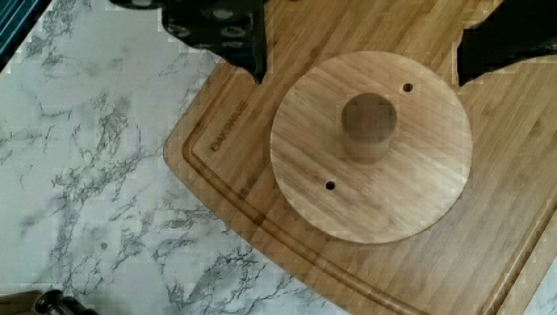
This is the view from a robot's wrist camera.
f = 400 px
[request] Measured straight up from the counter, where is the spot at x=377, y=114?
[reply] 108 mm
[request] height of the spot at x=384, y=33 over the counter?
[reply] 18 mm
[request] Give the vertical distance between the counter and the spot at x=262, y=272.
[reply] 0 mm
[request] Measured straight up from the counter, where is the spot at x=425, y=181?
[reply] 41 mm
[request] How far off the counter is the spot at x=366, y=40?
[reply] 18 mm
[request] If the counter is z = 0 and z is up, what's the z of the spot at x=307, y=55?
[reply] 19 mm
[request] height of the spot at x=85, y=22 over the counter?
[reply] 0 mm
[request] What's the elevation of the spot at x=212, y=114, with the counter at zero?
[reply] 20 mm
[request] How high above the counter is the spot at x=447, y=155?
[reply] 41 mm
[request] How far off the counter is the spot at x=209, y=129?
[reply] 20 mm
